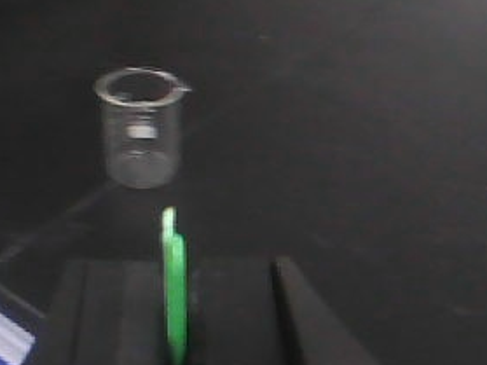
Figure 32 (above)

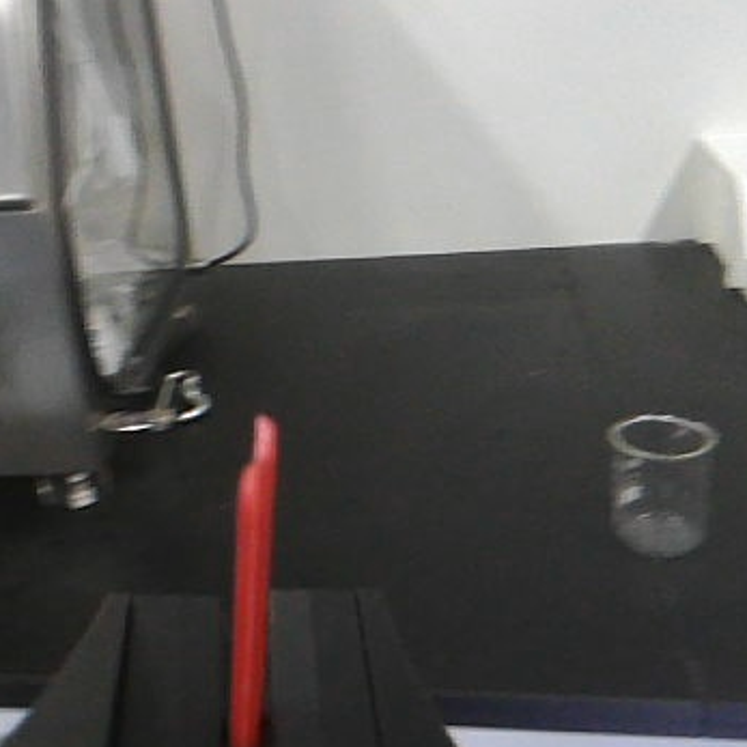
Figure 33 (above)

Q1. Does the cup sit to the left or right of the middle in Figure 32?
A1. Left

